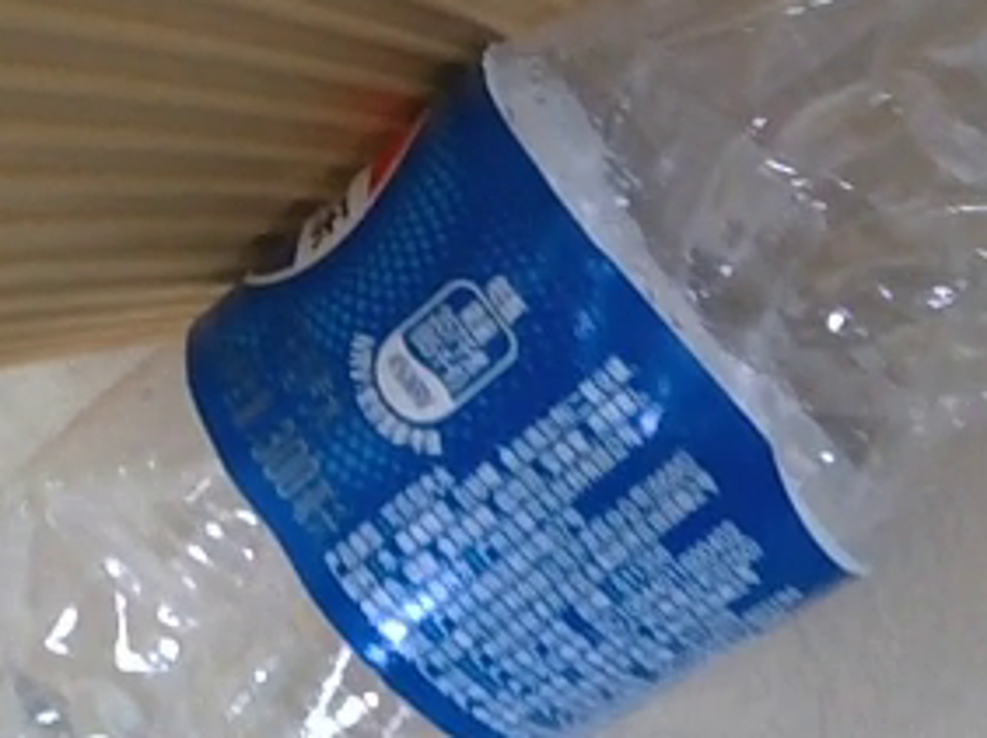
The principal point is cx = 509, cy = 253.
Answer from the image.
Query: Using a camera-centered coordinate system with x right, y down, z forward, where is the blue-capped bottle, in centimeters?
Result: (0.7, 1.1, 11.8)
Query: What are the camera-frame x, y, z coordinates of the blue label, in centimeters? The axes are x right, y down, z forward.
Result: (0.0, 2.0, 12.0)
